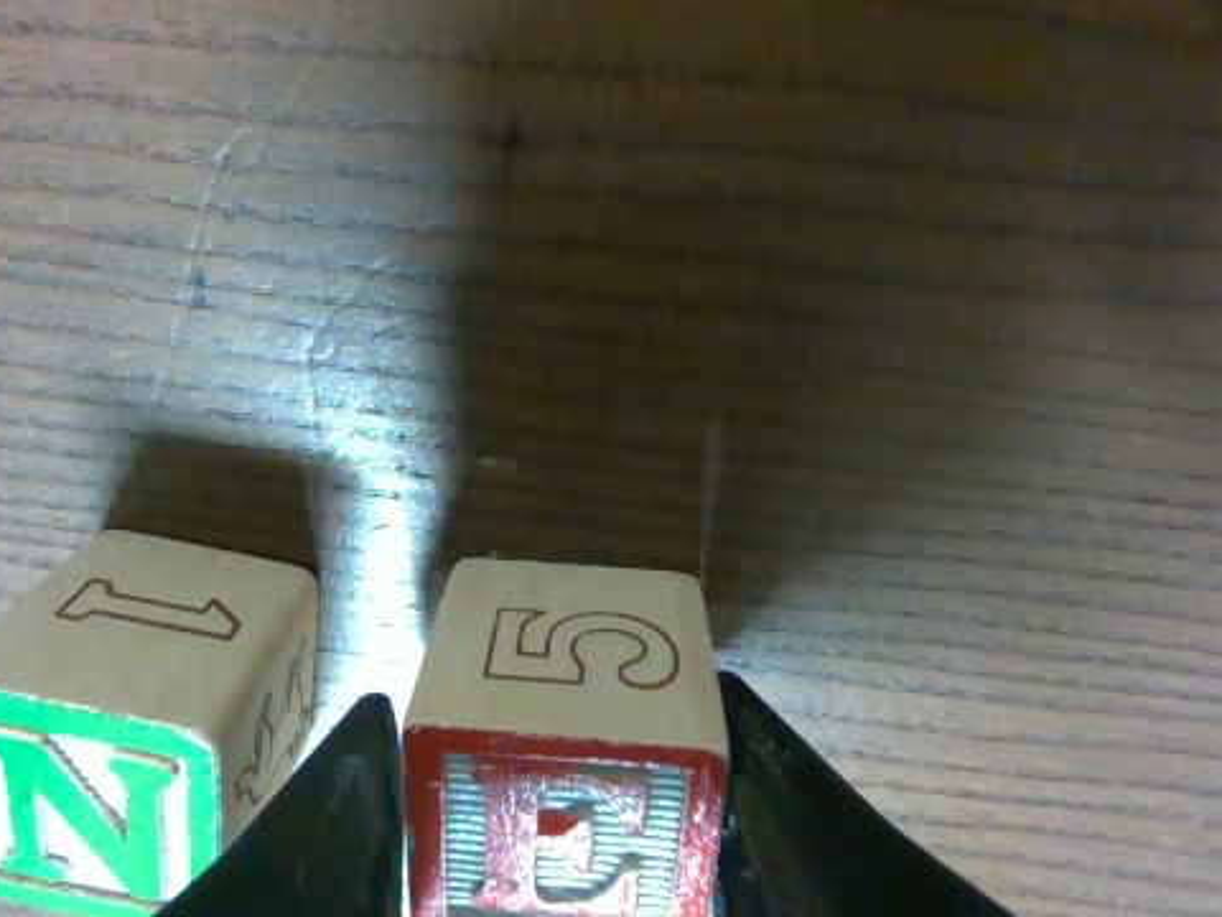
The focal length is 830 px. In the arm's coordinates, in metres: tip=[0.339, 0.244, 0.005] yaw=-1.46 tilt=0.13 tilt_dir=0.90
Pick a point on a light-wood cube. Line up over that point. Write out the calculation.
Light-wood cube: at (563, 737)
Spot straight below the gripper: (527, 757)
Offset right in the picture ≈ 0.005 m
Offset up in the picture ≈ 0.015 m
Picture right, in the arm's axes = (cos(yaw), sin(yaw)) = (cos(-1.46), sin(-1.46)) = (0.111, -0.994)
Picture up, in the arm's axes = (-sin(yaw), cos(yaw)) = (0.994, 0.111)
Move = offset right × picture right + offset up × picture up = 0.005 × (0.111, -0.994) + 0.015 × (0.994, 0.111) = (0.015, -0.003) m
Target = tip + move = (0.339, 0.244) + (0.015, -0.003) = (0.354, 0.241) m
Length of the move = √(0.015² + (-0.003)²) = 0.015 m
Lined up already (within 0.02 m)? 0.015 < 0.02, so yes
